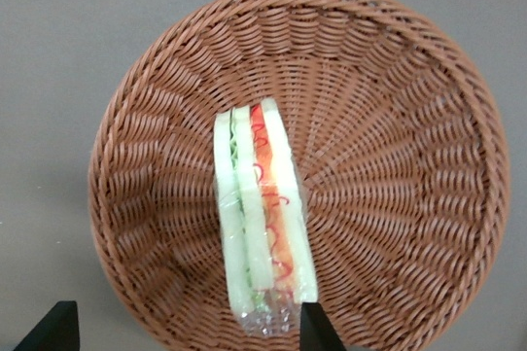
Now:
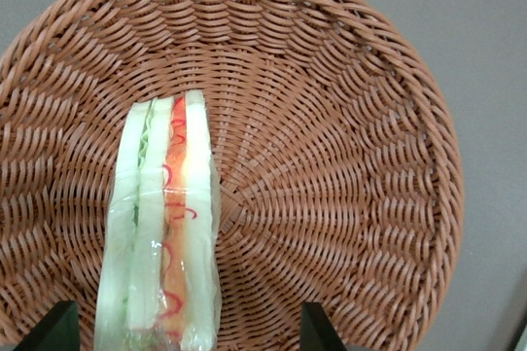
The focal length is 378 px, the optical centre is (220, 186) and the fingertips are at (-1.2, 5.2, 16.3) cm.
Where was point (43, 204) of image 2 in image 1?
[147, 204]
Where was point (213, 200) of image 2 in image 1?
[299, 188]
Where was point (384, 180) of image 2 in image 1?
[434, 156]
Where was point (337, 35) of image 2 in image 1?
[386, 38]
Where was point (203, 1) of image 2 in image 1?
[269, 24]
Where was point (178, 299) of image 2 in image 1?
[287, 266]
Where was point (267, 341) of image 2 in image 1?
[342, 302]
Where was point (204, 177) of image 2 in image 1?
[289, 170]
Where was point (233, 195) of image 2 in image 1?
[304, 182]
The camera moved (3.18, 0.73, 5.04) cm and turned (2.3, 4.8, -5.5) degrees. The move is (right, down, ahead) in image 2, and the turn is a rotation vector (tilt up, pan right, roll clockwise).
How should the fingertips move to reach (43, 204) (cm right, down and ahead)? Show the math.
Match in image 1: (147, 204)
Lens distortion: small
Without the rotation = (147, 204) rotated by (-2.3, -4.8, 5.5) degrees = (111, 211)
Shift in x = 111 − 43 = 68 px
Pixels from centre = 111 − 220 = -109 px
Depth = (focal length × move right − pixels from centre × move ahead) / shift = (378 × 3.18 − (-109) × 5.04) / 68 = (1202.04 − (-549.36)) / 68 = 1751.4 / 68 = 25.8 cm
Right of the camera = (x − centre x) × depth / focal length = (43 − 220) × 25.8 / 378 = -12.1 cm
Down from the camera = (y − centre y) × depth / focal length = (204 − 186) × 25.8 / 378 = 1.2 cm
Offset = (right, down, depth) − fingertips = (-12.1, 1.2, 25.8) − (-1.2, 5.2, 16.3) = (-10.9, -4.0, 9.5) cm
Between the fingers? no
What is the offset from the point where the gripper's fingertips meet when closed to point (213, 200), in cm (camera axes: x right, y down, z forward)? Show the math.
Match in image 1: (299, 188)
Lens distortion: small
Without the rotation = (299, 188) rotated by (-2.3, -4.8, 5.5) degrees = (265, 209)
Shift in x = 265 − 213 = 52 px
Pixels from centre = 265 − 220 = 45 px
Depth = (focal length × move right − pixels from centre × move ahead) / shift = (378 × 3.18 − 45 × 5.04) / 52 = (1202.04 − 226.8) / 52 = 975.24 / 52 = 18.8 cm
Right of the camera = (x − centre x) × depth / focal length = (213 − 220) × 18.8 / 378 = -0.3 cm
Down from the camera = (y − centre y) × depth / focal length = (200 − 186) × 18.8 / 378 = 0.7 cm
Offset = (right, down, depth) − fingertips = (-0.3, 0.7, 18.8) − (-1.2, 5.2, 16.3) = (0.9, -4.5, 2.5) cm
Between the fingers? no
